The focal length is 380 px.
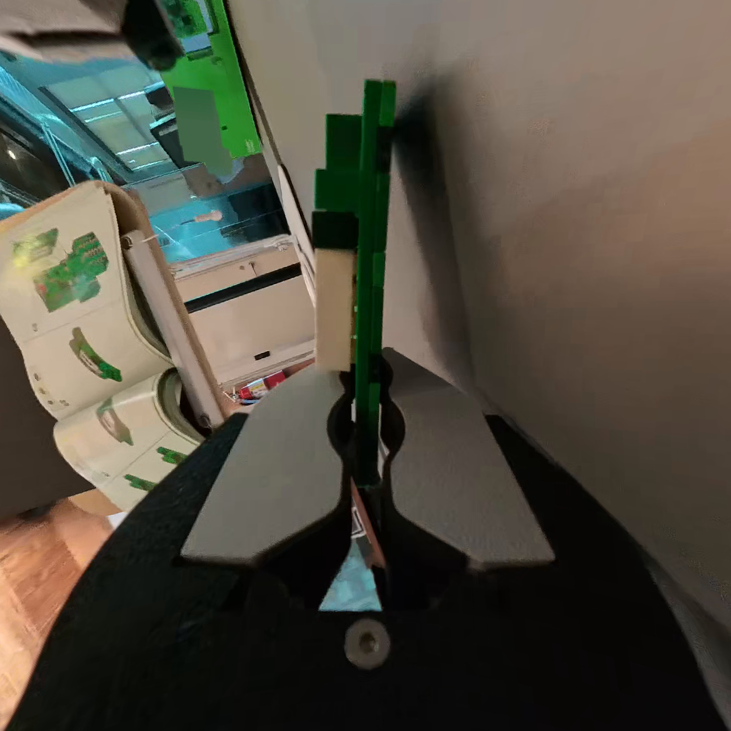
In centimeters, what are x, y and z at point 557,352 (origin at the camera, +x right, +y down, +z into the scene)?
(3.5, -0.2, 7.0)

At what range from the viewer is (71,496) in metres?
0.453

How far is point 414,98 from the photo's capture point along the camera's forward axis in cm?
8.9

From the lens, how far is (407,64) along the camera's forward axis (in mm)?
87

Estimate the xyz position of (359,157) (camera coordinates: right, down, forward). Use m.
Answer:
(-0.001, -0.048, 0.090)

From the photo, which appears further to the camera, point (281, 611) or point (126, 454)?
point (126, 454)

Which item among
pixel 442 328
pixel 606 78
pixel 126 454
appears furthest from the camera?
pixel 126 454

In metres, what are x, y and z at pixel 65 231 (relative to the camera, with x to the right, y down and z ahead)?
(-0.302, -0.134, 0.387)

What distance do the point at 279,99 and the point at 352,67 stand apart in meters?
0.173

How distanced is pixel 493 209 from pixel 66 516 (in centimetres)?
469.2

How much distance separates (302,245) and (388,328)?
271 mm

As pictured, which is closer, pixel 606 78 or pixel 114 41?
pixel 606 78

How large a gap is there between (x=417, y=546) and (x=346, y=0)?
13.7cm

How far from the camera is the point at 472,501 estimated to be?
73 mm

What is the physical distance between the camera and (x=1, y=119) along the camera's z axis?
13.914 feet

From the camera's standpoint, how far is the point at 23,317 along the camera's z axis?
41.2 cm

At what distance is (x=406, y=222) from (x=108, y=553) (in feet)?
0.363

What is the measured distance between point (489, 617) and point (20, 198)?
561.7cm

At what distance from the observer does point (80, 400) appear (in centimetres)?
41.4

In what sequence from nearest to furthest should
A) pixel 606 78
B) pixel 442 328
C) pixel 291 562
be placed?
pixel 606 78, pixel 291 562, pixel 442 328

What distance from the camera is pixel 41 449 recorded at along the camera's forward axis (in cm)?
44.1

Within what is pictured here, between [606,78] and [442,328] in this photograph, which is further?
[442,328]

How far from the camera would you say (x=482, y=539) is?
66 mm
